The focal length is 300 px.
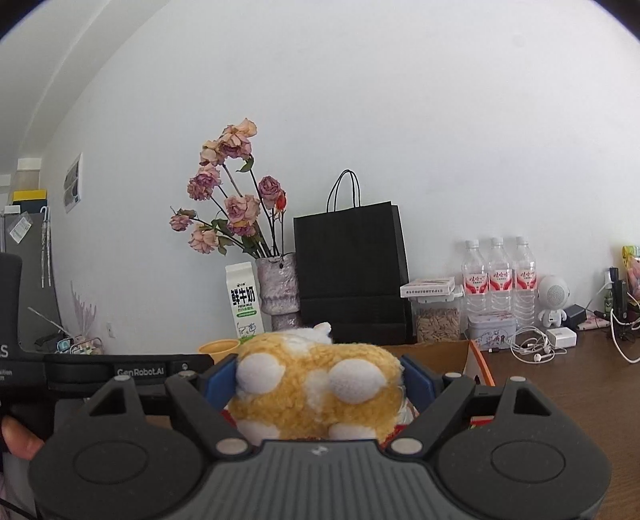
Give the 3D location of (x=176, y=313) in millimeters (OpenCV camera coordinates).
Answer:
(-583, 101, 1099)

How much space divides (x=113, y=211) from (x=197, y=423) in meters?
1.612

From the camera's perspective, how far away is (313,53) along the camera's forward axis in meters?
0.705

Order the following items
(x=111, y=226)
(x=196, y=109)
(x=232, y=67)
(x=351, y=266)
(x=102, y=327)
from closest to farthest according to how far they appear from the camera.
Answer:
(x=351, y=266), (x=232, y=67), (x=196, y=109), (x=111, y=226), (x=102, y=327)

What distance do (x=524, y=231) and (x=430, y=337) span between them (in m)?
0.351

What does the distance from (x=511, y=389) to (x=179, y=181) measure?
118.3 centimetres

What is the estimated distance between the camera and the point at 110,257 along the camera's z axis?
128.1cm

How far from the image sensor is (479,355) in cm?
36.9

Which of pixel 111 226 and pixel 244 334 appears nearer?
pixel 244 334

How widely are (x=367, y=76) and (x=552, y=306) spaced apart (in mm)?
757

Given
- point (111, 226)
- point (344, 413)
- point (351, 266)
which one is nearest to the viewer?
point (344, 413)

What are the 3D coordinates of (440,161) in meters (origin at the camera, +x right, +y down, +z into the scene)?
(0.292, -0.309, 0.638)

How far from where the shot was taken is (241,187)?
2.857 feet

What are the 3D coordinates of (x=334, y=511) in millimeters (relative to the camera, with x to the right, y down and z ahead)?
(2, 36, 38)

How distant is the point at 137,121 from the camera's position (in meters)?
1.077

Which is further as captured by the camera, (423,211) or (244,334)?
(244,334)

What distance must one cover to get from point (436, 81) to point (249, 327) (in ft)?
2.669

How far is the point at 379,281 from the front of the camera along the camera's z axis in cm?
63.9

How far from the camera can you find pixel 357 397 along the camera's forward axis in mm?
112

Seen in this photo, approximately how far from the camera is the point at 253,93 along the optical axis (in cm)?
80.8

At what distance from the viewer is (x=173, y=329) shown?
1125 millimetres

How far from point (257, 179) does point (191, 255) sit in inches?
15.18

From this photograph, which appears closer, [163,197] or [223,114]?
[223,114]
